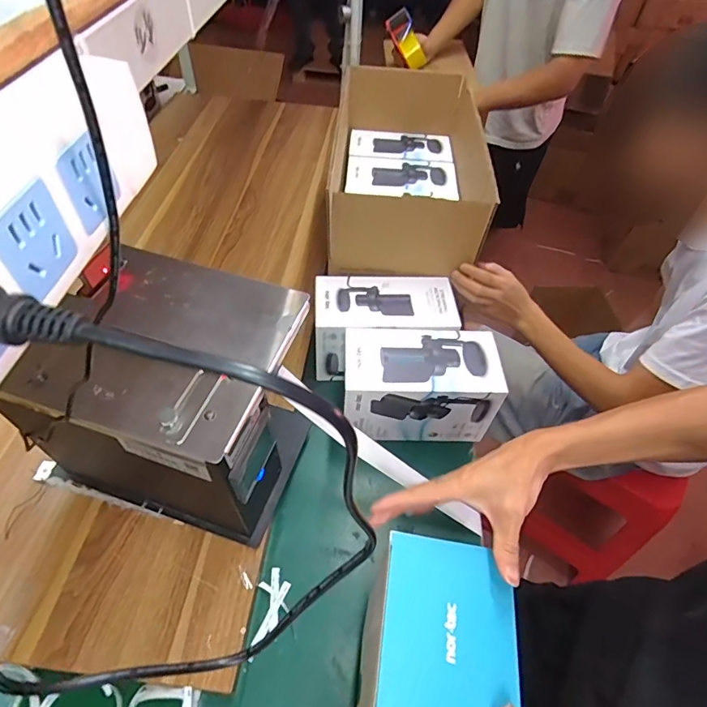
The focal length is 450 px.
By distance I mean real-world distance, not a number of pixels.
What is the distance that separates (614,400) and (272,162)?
0.94 m

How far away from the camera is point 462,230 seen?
2.351ft

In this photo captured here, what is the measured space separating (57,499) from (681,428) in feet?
2.45

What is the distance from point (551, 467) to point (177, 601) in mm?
479

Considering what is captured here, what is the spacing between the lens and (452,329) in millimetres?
706

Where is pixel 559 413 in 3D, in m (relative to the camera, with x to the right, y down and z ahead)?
(0.431, 0.127, 0.947)

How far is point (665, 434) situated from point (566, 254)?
1.97 metres

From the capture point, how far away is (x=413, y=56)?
115.8cm

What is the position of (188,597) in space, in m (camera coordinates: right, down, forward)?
(-0.209, 0.309, 0.572)

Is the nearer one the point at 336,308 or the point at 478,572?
the point at 478,572

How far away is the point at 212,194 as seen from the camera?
1.06 m

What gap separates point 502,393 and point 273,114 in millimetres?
1115

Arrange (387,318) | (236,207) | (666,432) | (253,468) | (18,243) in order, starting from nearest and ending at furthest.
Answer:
(18,243), (666,432), (253,468), (387,318), (236,207)

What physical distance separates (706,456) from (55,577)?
73.0 cm

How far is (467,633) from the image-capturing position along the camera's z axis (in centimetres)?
38.6

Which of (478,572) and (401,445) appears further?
(401,445)

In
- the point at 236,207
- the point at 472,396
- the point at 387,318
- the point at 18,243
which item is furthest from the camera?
the point at 236,207

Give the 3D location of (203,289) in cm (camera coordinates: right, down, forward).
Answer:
(-16.2, -6.8, 48.5)

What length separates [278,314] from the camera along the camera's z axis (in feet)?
1.56

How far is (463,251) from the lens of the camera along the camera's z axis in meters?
0.75

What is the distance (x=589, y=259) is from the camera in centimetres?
209.1

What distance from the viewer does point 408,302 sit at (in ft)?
2.41

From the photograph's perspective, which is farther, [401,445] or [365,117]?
[365,117]
